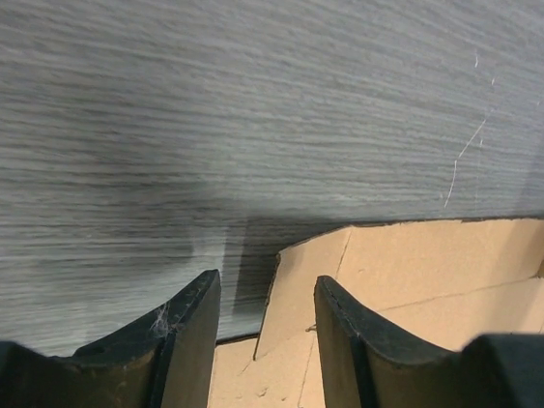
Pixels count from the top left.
How far apart are the jaw tips and the paper box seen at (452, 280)? 0.181 meters.
